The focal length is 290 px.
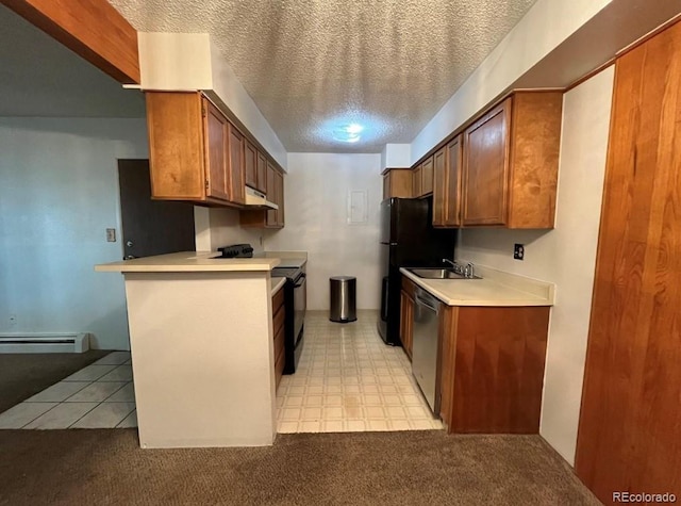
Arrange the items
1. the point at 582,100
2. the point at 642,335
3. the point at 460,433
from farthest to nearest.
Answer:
the point at 460,433, the point at 582,100, the point at 642,335

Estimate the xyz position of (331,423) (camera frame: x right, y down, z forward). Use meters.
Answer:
(-0.06, 1.18, 1.99)

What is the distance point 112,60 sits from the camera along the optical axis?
4.66ft

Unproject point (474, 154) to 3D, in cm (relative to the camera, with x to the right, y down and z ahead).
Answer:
(99, -72, 212)

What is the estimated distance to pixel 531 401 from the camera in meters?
1.83

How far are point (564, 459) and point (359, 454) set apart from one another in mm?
1163

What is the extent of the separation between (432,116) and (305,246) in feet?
8.22

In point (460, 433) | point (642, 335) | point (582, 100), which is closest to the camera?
point (642, 335)

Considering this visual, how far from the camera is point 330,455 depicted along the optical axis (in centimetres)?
170

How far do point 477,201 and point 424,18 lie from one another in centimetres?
118

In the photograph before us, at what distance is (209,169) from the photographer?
5.79ft

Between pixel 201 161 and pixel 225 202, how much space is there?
46 centimetres

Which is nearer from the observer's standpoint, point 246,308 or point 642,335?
point 642,335

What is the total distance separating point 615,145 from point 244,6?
6.14 ft

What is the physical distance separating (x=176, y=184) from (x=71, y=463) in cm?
170

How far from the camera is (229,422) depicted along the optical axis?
1776 mm

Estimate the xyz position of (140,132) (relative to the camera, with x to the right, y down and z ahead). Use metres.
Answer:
(-2.04, -1.23, 2.94)

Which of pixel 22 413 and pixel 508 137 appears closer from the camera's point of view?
pixel 508 137

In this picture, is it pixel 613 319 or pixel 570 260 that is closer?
pixel 613 319

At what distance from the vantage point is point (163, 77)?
1.65 metres

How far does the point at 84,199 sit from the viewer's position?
2.96 m

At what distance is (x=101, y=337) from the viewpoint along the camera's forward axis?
3119mm

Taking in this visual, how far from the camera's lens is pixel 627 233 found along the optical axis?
1.28 m
